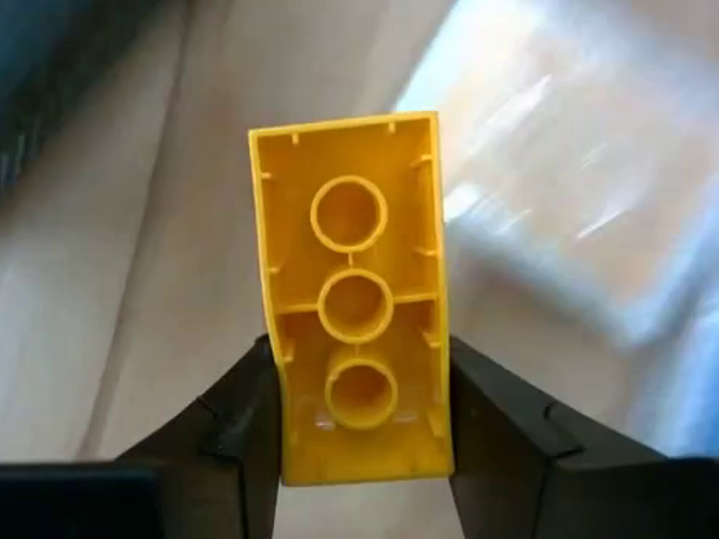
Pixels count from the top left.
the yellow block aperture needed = 3.1 centimeters
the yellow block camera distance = 8.8 centimeters
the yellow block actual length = 6.2 centimeters
